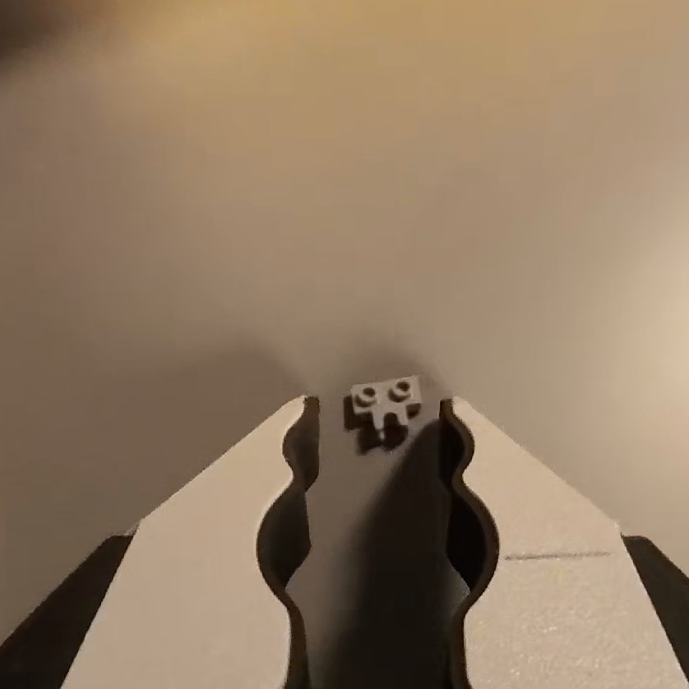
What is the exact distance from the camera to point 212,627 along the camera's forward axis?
0.077 m

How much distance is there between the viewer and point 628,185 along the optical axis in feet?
0.597

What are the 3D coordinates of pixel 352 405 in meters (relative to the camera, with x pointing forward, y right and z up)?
(0.159, 0.002, -0.016)

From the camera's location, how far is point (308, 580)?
140 millimetres

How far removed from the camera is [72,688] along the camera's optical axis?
69 millimetres

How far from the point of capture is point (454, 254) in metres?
0.177

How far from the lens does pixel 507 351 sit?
0.532 feet

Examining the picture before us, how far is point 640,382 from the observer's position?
0.506 feet

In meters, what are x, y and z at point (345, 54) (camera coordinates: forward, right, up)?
(0.215, 0.001, 0.082)

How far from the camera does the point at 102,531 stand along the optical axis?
151 mm

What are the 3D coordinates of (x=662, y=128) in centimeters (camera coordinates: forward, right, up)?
(19.0, 8.7, 5.6)

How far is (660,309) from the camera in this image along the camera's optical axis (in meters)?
0.163
